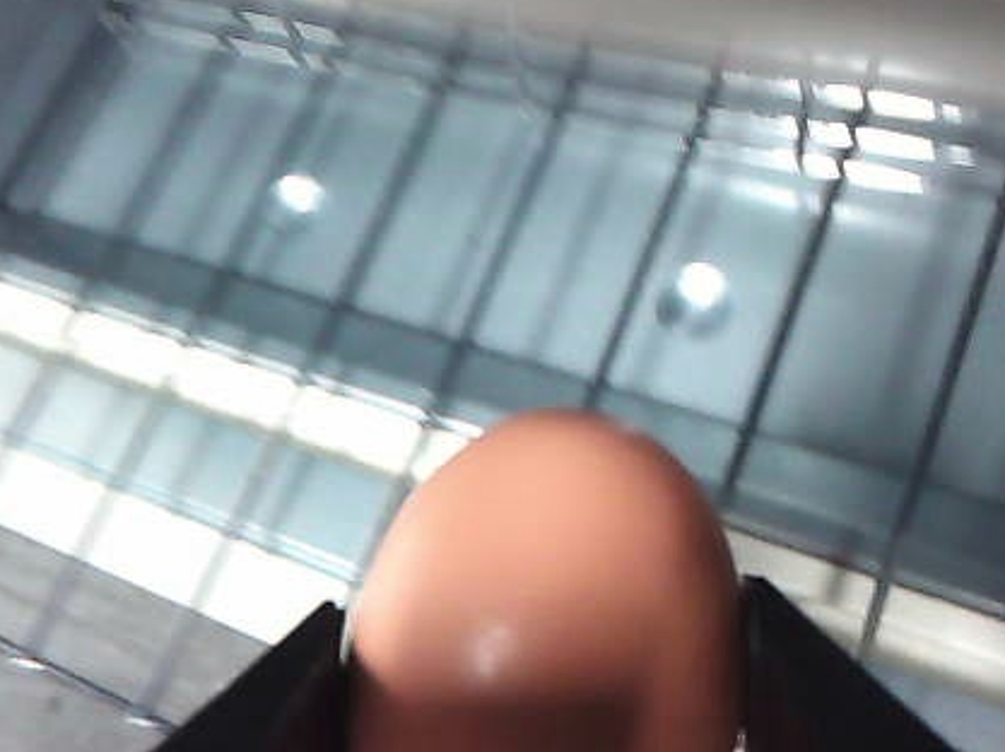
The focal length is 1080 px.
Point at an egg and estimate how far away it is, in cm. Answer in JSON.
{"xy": [548, 651], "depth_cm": 10.0}
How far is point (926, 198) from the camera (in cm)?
21.8
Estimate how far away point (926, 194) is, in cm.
21.8
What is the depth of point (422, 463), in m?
0.200
